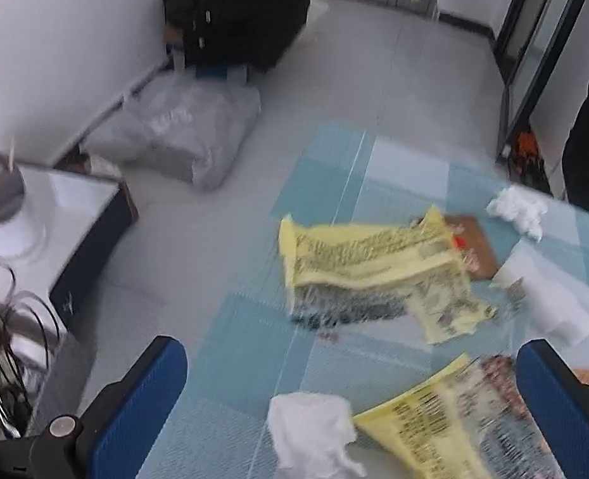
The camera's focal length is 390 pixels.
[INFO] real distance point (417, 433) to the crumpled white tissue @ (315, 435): 2.2 inches
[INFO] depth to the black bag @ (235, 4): 34.0 inches
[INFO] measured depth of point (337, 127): 14.7 inches
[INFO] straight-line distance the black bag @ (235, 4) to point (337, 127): 28.4 inches
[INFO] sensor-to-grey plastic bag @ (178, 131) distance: 32.5 inches
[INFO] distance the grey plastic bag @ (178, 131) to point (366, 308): 28.1 inches
